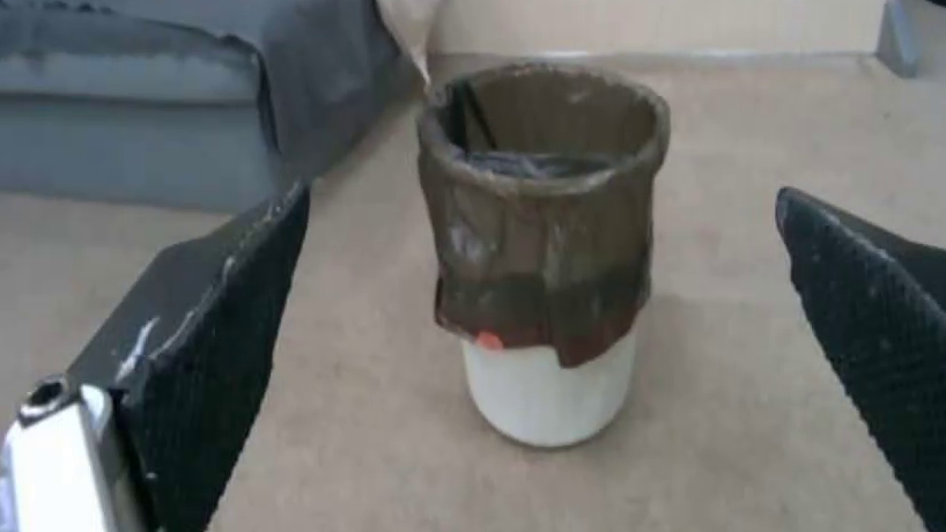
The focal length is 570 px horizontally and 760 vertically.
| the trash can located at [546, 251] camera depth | 49.1 centimeters |
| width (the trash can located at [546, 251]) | 20.9 centimeters |
